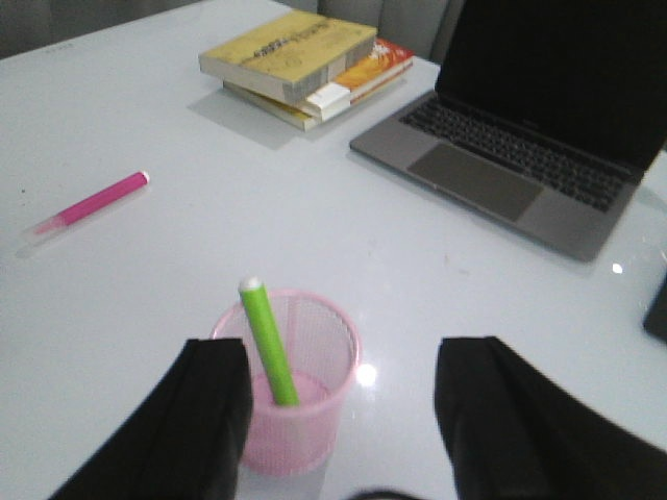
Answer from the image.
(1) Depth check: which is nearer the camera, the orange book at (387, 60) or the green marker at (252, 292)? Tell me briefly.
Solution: The green marker, it seems.
